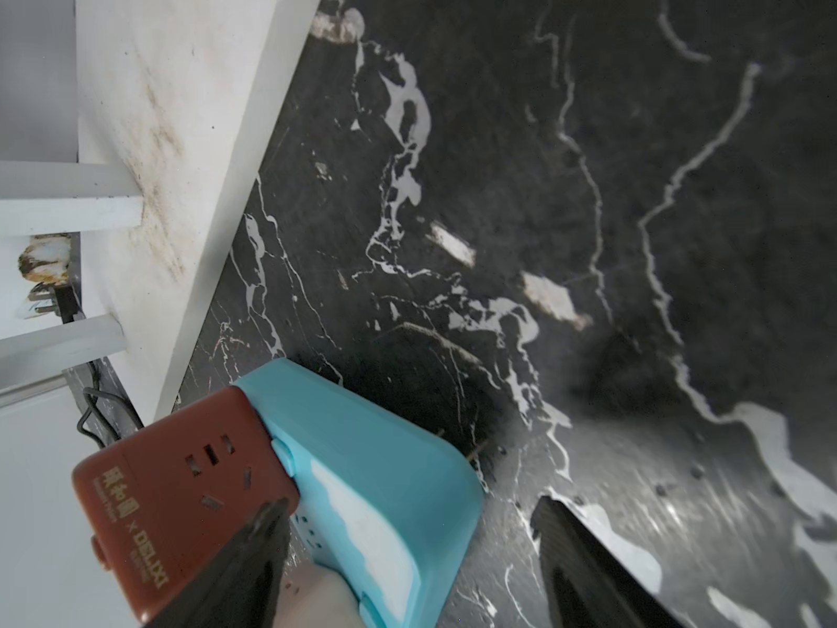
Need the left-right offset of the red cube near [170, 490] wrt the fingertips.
left: 8.5 cm

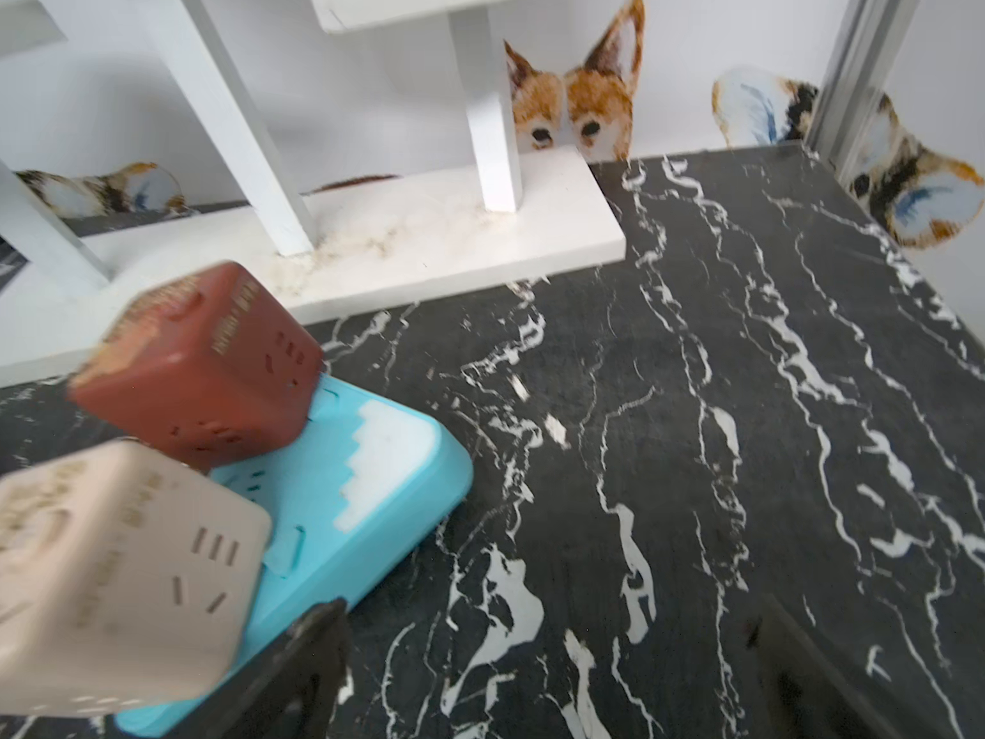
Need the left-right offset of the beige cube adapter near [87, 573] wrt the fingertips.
left: 11.7 cm

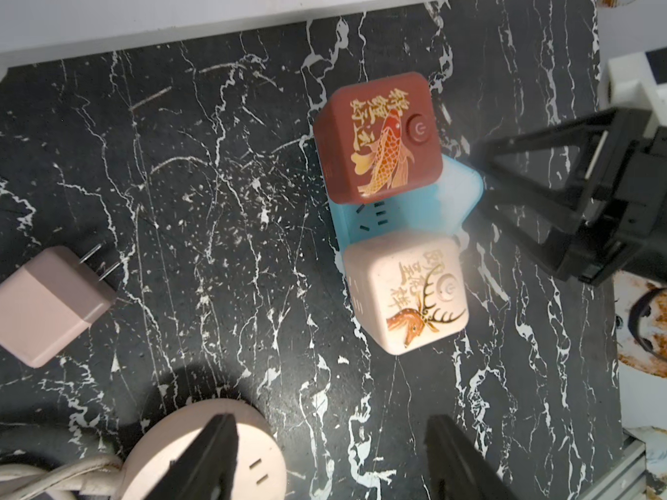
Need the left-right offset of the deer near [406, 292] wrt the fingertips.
right: 3.8 cm

